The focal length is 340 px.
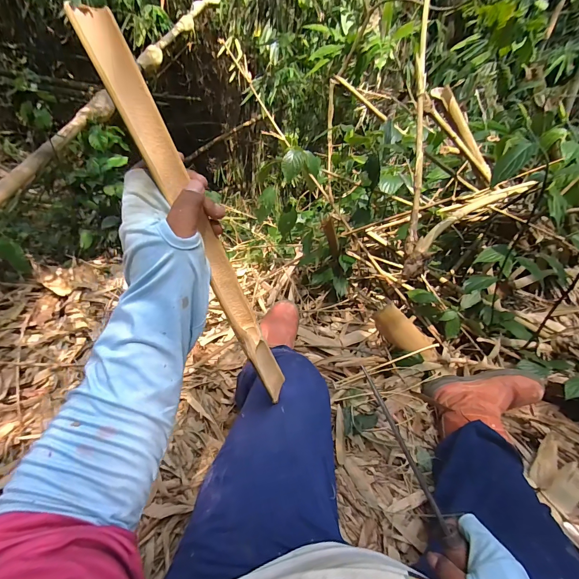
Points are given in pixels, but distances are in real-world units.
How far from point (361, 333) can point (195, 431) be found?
0.581m

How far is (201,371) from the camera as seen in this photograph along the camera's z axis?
93.5 cm

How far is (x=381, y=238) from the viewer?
1065 millimetres

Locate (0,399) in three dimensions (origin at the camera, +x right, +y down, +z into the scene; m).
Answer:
(-0.793, 0.302, 0.917)

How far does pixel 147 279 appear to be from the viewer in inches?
10.87

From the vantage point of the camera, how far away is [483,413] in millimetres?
804

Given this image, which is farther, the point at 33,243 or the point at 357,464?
the point at 33,243

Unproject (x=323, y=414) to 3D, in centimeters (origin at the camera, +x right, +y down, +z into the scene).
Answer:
(5.2, 18.8, 50.6)

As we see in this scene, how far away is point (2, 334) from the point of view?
48.95 inches

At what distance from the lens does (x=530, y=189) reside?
2.620 feet

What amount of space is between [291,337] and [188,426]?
35.8 cm

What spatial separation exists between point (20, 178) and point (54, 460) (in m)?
1.827

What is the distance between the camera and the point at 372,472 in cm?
77.0

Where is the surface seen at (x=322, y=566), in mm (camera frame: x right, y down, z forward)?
(30, 253, 306)

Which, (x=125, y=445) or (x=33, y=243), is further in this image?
(x=33, y=243)

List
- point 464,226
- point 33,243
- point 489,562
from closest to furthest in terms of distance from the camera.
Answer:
1. point 489,562
2. point 464,226
3. point 33,243

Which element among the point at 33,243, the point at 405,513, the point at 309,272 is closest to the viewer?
the point at 405,513

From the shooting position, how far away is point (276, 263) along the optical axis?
1.657 meters

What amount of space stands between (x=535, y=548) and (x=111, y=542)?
0.606 m

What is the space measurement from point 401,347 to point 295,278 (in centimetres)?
53.1

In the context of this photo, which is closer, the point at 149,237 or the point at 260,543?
the point at 149,237

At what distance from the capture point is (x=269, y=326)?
0.982 meters

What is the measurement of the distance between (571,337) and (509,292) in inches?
7.83
